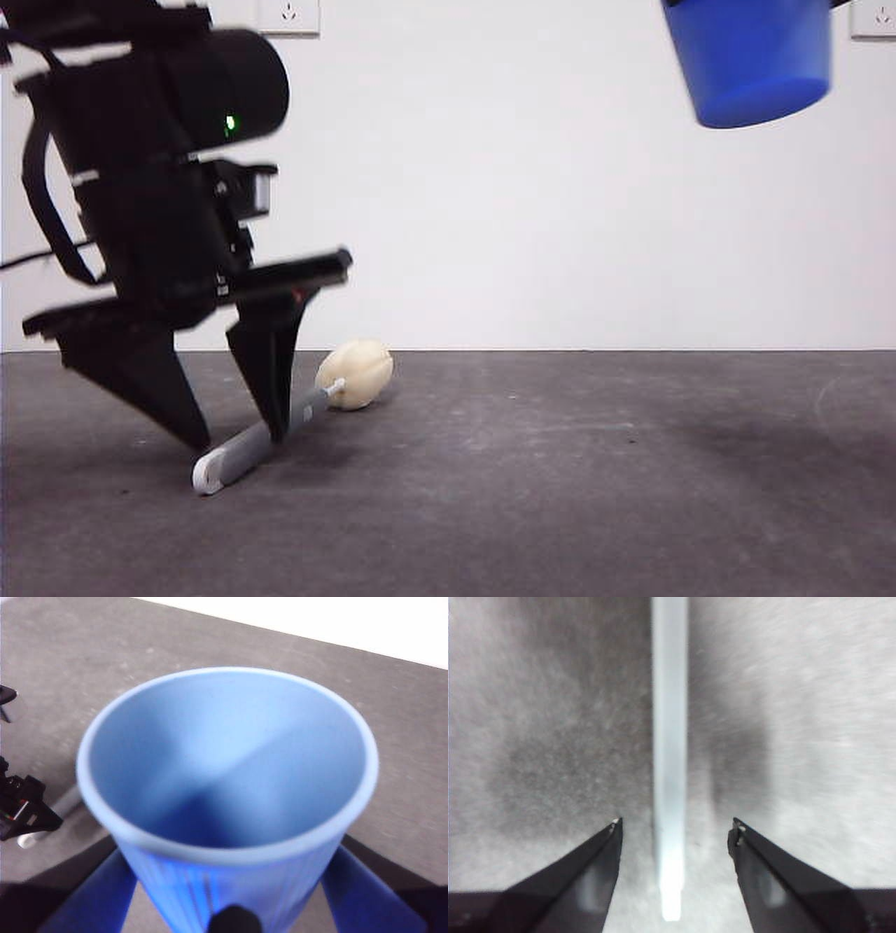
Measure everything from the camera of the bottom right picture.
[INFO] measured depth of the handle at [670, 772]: 13 cm
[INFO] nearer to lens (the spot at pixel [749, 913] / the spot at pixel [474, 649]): the spot at pixel [749, 913]
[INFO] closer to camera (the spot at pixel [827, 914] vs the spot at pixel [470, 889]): the spot at pixel [827, 914]
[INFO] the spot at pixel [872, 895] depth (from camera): 6 cm
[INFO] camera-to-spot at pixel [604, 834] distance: 11 cm
